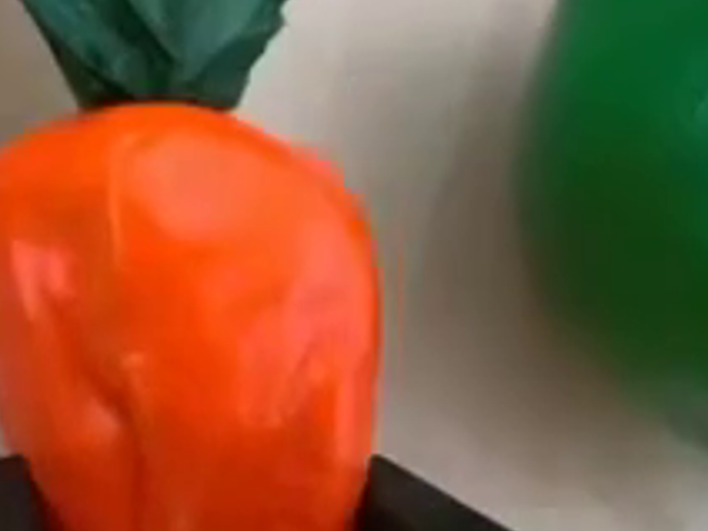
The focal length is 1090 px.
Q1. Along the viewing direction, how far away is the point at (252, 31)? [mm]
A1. 101 millimeters

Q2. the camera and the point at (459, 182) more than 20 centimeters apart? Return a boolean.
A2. False

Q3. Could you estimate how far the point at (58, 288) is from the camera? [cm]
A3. 9.3 centimeters

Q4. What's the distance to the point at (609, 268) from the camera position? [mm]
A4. 126 millimeters

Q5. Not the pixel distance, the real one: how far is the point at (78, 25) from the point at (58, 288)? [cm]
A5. 2.6 centimeters

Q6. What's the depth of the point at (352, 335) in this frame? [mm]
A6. 96 millimeters

